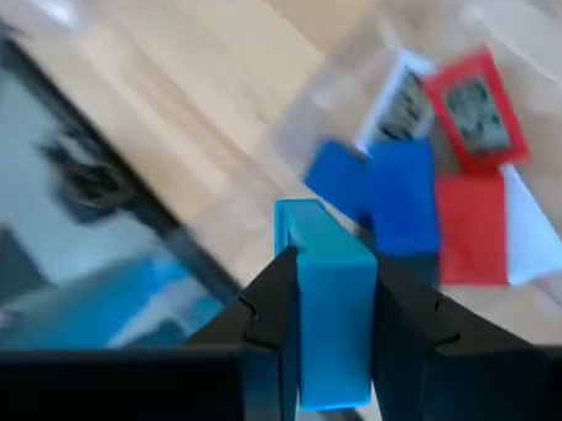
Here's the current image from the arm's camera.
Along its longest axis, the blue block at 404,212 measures 6 cm.
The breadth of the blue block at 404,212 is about 3 cm.
